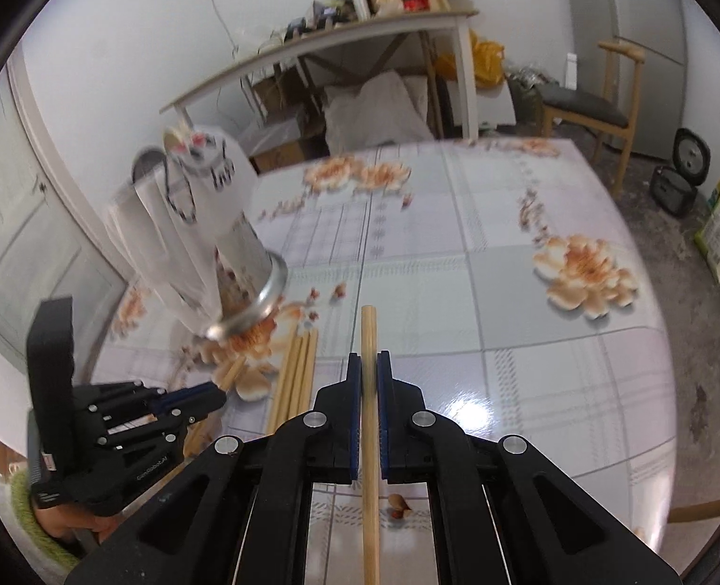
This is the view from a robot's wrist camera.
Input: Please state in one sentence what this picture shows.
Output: The picture shows a black gripper holding a thin wooden stick upright over a table with a floral covering, with more sticks lying nearby.
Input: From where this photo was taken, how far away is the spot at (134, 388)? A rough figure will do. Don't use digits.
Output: Seventeen centimetres.
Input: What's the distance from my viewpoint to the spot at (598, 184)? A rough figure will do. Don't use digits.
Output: Twenty-eight centimetres.
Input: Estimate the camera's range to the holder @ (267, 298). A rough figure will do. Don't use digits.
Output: Twenty-six centimetres.
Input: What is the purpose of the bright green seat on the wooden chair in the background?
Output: The seat of the wooden chair is dark, not bright green.
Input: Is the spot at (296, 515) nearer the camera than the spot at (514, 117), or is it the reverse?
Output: The spot at (296, 515).
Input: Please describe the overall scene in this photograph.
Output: The scene is an indoor room with a table whose light, checked surface is decorated with orange flowers, and a container with a white bag over it stands on the left side. In the foreground, a black gripper grasps a slender wooden stick, while a second black device is held by a hand at the lower left. A cluttered white table, a wooden chair and a grey concrete-like floor are visible in the background.
